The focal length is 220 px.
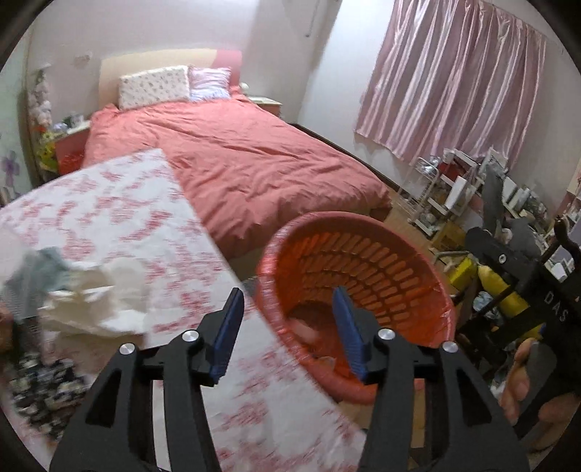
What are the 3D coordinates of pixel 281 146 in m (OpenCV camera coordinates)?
(-0.043, -0.489, 1.140)

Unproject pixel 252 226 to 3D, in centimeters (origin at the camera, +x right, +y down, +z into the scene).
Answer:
(-11.0, -3.3, 66.4)

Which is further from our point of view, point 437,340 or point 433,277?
point 433,277

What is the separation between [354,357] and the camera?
7.5 centimetres

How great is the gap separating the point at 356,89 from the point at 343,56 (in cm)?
53.6

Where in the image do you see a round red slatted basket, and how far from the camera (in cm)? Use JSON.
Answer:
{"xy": [381, 261], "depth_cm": 36.9}

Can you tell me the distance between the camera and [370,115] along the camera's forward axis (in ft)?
6.94

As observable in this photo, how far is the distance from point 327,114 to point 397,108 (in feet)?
3.27

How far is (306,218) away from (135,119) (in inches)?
66.40

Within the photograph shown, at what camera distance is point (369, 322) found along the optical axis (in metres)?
0.08

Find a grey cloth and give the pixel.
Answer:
(33,272)

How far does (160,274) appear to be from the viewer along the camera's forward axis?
0.19 metres

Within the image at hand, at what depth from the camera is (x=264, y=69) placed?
83.54 inches

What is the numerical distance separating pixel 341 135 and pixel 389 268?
2640 mm

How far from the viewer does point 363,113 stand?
2.17 meters

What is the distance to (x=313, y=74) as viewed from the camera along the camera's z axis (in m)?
2.49

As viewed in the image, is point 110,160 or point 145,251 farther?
point 110,160

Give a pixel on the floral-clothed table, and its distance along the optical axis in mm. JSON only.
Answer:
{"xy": [109, 218], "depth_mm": 220}

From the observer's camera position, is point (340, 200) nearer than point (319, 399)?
No

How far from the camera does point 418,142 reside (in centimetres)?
181.3
